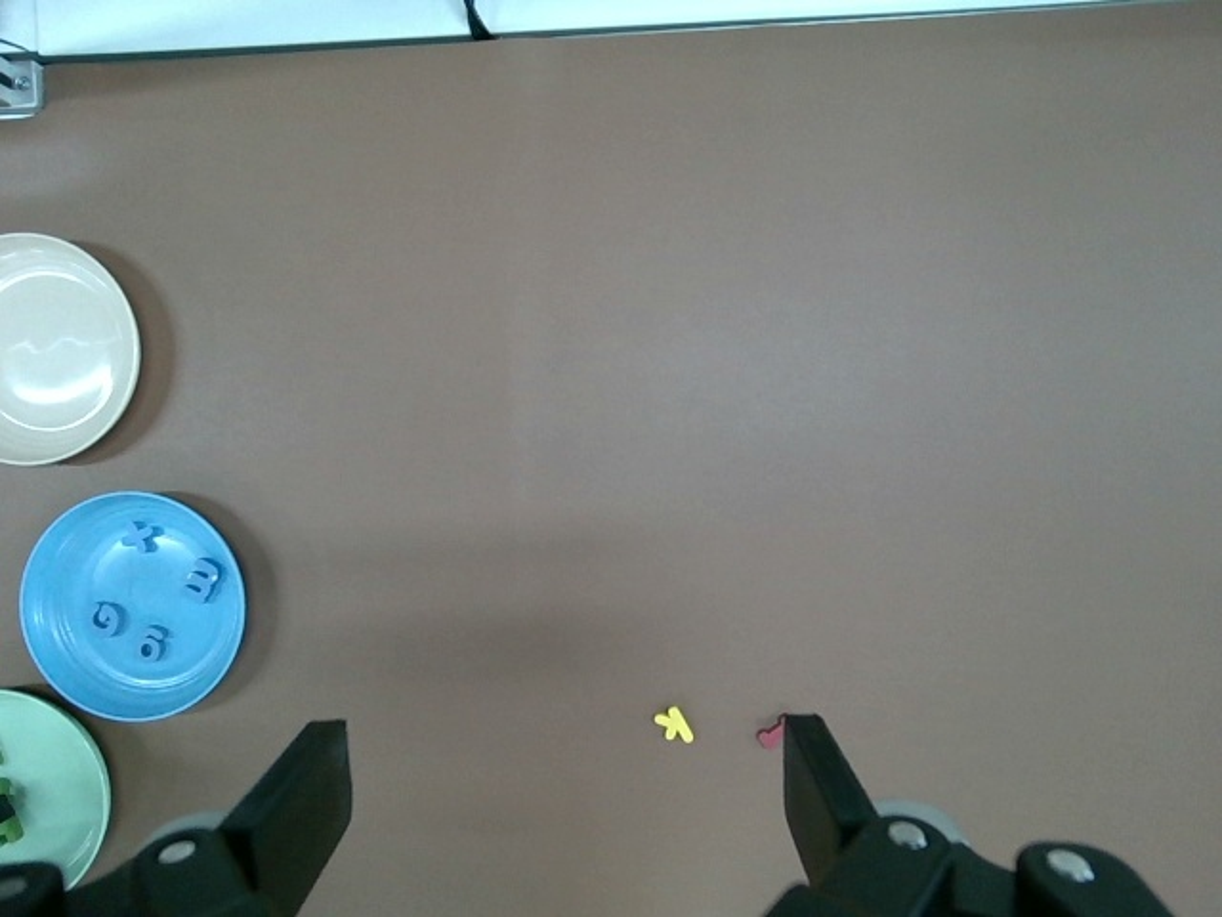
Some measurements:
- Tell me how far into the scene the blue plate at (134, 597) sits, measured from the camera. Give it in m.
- 0.647 m
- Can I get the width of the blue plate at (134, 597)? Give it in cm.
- 19.0 cm
